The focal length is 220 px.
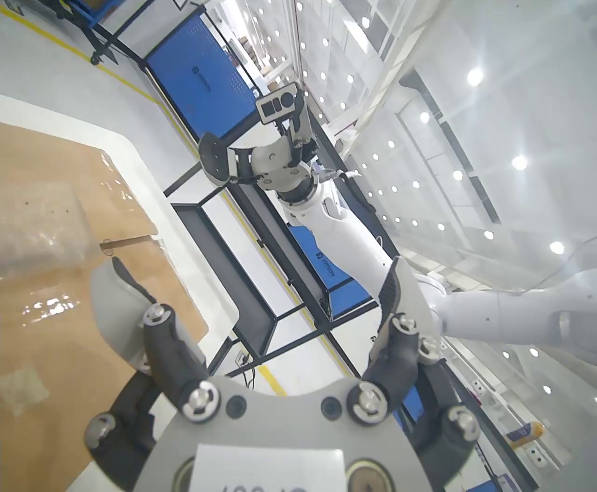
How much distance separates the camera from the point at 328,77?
460.0cm

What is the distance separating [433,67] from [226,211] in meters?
4.373

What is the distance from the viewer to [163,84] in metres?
2.822

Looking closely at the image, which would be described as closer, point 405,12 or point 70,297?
point 70,297

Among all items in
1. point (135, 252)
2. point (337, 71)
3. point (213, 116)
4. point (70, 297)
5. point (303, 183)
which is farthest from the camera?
point (337, 71)

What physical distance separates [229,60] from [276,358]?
3.438 meters

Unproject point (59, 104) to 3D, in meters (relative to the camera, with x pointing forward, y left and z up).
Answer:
(1.267, 1.421, 0.921)

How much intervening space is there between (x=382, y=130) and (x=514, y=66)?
90.85 inches

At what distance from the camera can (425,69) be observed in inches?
146.57

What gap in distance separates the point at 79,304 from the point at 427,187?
5972 mm

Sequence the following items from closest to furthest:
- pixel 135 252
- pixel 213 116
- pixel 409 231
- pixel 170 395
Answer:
pixel 170 395 < pixel 135 252 < pixel 213 116 < pixel 409 231

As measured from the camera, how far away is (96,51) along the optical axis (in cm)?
179.2

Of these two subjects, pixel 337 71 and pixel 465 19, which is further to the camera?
pixel 337 71

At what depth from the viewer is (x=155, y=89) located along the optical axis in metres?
2.843

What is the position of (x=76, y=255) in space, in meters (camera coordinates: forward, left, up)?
(0.160, 0.157, -0.004)

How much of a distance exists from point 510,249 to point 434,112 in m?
3.392

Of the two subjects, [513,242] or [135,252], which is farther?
[513,242]

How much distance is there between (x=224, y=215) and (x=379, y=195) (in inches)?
157.71

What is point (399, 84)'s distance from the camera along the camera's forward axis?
435.1 centimetres

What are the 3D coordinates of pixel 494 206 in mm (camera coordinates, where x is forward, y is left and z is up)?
(4283, -4215, 876)

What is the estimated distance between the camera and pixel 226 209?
2.793 meters

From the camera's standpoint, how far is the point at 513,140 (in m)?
3.674

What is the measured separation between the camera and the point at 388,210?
530.7 cm
